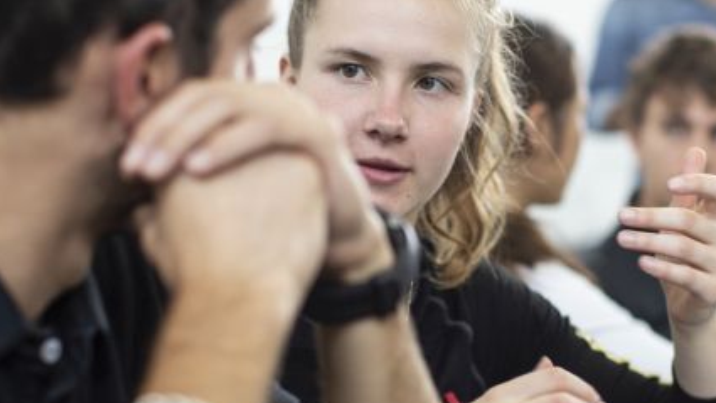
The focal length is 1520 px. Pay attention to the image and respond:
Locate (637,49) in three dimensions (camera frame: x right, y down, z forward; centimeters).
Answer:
(83, -45, 448)

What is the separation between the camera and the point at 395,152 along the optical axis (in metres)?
1.61

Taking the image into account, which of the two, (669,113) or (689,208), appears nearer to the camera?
(689,208)

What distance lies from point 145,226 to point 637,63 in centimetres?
234

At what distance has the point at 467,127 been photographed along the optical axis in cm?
172

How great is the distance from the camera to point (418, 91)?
1.65 meters

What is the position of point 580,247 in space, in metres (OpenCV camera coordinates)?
(0.50, 0.10, 3.38)

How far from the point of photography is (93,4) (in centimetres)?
97

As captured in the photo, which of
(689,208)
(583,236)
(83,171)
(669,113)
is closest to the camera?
(83,171)

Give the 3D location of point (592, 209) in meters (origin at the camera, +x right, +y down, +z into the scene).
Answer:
(0.72, 0.03, 4.63)

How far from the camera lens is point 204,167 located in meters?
0.96

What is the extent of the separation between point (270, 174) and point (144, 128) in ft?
0.28

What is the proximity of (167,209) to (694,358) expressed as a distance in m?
0.83

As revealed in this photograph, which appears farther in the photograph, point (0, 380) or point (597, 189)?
point (597, 189)

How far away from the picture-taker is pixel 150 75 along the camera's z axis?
1.00 m

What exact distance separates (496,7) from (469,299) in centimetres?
36

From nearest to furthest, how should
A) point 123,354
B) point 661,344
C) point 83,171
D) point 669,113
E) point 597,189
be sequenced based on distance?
point 83,171 < point 123,354 < point 661,344 < point 669,113 < point 597,189

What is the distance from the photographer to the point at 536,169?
2.43 meters

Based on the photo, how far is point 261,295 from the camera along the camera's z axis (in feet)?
3.07

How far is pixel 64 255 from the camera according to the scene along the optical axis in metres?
1.06

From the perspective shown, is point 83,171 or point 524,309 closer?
point 83,171

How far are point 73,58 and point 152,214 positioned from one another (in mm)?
120

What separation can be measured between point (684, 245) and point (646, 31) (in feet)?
10.3
